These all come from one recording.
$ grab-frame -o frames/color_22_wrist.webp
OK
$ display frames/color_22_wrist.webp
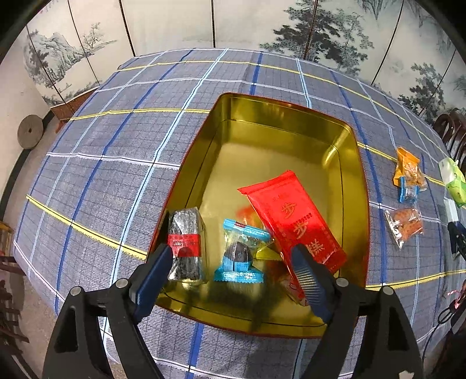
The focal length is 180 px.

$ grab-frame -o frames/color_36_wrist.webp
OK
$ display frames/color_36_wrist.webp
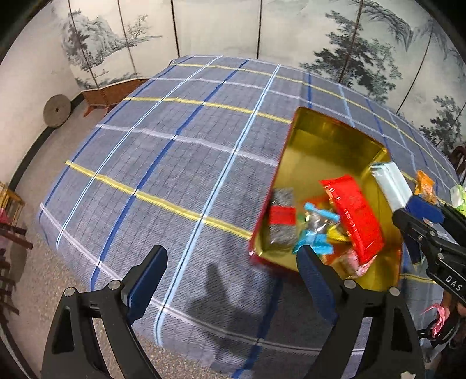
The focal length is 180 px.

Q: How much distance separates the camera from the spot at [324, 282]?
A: Roughly 2.8 in from the viewpoint.
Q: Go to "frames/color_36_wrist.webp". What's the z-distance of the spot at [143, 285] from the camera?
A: Estimated at 2.9 in.
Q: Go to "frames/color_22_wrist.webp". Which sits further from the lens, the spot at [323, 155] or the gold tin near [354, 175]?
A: The spot at [323, 155] is the more distant one.
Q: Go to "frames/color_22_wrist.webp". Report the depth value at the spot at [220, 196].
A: It's 7.5 in away.
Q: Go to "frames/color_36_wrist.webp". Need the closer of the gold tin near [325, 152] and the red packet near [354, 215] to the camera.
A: Looks like the red packet.
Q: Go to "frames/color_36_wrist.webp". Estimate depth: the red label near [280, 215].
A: Roughly 6.5 in.
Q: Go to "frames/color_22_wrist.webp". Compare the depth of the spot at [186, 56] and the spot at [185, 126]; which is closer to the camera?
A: The spot at [185, 126] sits closer.
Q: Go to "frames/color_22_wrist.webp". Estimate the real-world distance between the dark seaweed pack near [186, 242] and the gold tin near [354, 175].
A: I get 7.3 in.
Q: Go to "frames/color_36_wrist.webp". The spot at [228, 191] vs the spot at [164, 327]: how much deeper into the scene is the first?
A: That's about 3.1 in.
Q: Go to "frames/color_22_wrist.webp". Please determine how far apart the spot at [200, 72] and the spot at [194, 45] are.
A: Estimated: 28.6 in.
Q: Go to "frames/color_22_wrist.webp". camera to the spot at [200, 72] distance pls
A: Approximately 12.5 in.
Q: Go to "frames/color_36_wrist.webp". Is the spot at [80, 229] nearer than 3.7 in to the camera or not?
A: No.
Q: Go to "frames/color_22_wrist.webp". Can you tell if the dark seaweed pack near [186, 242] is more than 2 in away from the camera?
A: Yes.
